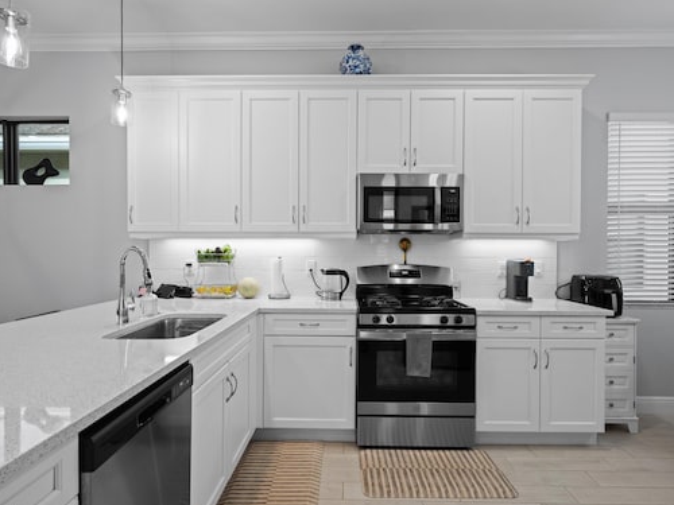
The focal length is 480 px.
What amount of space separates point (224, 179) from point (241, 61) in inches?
41.6

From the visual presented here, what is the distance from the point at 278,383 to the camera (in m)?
3.22

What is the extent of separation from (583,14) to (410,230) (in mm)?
1980

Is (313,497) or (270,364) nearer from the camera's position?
(313,497)

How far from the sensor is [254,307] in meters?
3.13

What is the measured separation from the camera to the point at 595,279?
3541 mm

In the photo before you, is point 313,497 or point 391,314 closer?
point 313,497

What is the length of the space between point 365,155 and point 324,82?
598 millimetres

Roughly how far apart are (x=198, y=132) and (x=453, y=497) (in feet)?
9.36

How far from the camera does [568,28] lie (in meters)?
3.68

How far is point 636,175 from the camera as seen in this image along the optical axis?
3798 millimetres

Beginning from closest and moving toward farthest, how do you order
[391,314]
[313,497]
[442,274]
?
[313,497]
[391,314]
[442,274]

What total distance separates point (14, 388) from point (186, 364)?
61 centimetres

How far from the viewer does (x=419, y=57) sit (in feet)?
12.5

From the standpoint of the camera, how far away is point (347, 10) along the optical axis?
3396 mm

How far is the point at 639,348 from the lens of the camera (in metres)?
3.81

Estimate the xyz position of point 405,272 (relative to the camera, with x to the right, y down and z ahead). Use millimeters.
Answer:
(524, 155, 3724)

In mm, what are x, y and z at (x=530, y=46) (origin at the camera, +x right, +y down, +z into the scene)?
(1506, -1606, 3761)

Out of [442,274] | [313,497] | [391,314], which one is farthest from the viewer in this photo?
[442,274]

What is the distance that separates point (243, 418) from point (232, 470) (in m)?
0.33

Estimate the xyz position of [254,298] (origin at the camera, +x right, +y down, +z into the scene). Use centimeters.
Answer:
(-63, 35, 369)

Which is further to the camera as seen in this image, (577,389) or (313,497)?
(577,389)

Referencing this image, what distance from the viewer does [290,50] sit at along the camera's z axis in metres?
3.84
